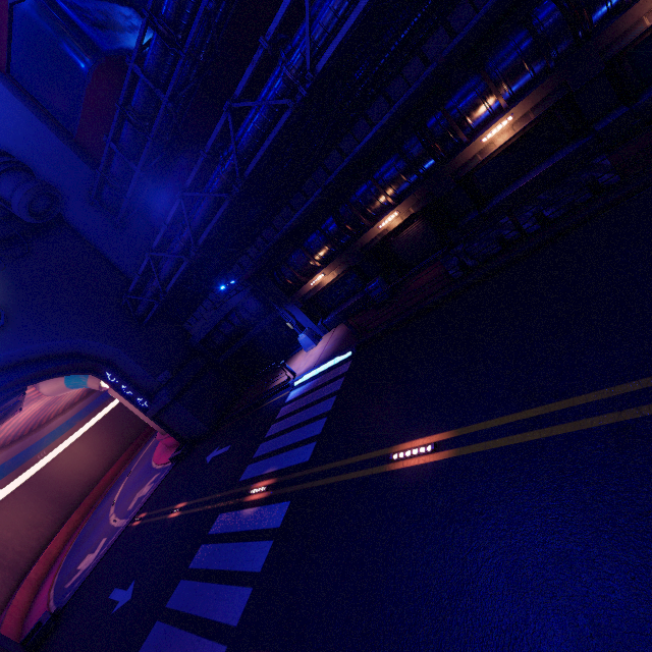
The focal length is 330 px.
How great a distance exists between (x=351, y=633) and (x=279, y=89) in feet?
50.2

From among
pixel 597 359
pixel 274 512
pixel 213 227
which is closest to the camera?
pixel 597 359

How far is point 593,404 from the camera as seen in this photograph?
202 inches

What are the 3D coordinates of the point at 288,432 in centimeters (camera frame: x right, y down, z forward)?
(-150, 430, 1316)

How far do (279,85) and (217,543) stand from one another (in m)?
16.0

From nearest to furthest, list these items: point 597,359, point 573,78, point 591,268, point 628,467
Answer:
point 628,467
point 597,359
point 591,268
point 573,78

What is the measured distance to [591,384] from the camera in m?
5.39

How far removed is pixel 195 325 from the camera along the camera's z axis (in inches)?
936

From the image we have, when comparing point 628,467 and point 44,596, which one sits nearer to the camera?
point 628,467

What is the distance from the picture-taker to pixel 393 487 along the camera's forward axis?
22.5 feet

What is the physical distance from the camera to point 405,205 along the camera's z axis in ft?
45.8

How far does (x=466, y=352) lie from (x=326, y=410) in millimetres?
5683

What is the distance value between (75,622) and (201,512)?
27.0 feet

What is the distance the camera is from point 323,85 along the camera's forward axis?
1286 centimetres

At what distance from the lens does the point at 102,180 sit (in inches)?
918

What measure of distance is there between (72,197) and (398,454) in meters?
27.6

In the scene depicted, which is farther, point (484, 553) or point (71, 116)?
point (71, 116)

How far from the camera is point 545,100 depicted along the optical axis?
35.3 feet

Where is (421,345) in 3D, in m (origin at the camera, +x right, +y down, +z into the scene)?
(3.08, 0.64, 10.55)

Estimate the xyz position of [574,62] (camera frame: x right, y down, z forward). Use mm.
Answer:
(7574, -8040, 9953)

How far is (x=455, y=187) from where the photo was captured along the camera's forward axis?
1347 cm

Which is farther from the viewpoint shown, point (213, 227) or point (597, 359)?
point (213, 227)

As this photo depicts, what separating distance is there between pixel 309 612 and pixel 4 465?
45.1m
